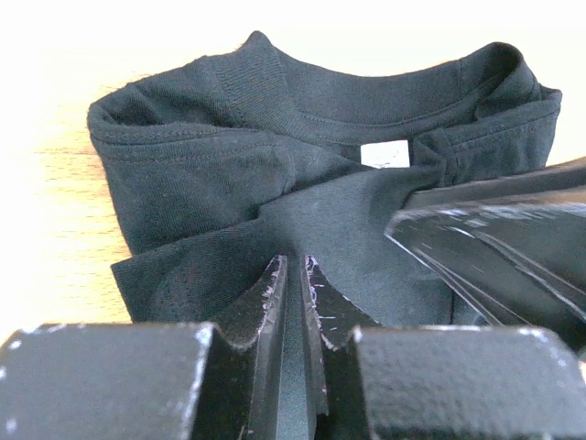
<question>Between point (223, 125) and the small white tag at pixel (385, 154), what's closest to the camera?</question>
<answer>point (223, 125)</answer>
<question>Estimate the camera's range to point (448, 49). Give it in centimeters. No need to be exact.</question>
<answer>Somewhere near 20 cm.</answer>
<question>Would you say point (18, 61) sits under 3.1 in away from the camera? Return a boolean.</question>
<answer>false</answer>
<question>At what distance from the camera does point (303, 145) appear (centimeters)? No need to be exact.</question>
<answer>Approximately 16 cm.</answer>
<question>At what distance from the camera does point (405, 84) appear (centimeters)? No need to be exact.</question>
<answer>Somewhere near 18 cm.</answer>
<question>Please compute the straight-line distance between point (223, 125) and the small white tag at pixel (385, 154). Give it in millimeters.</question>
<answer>Somewhere around 81 mm.</answer>
